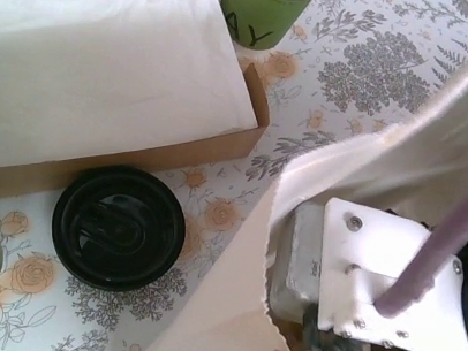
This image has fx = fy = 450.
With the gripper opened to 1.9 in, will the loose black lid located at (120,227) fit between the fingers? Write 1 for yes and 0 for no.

0

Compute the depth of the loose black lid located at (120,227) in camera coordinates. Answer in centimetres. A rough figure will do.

About 33 cm.

